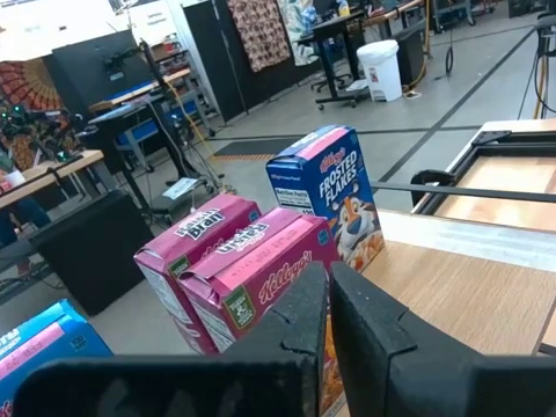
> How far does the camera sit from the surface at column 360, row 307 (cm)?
7.5 cm
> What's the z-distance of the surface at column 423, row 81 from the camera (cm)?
434.6 cm
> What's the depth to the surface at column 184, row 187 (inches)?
134.5 in
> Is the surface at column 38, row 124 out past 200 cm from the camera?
Yep
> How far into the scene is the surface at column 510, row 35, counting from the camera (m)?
4.758 m
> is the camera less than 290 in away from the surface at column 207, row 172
Yep
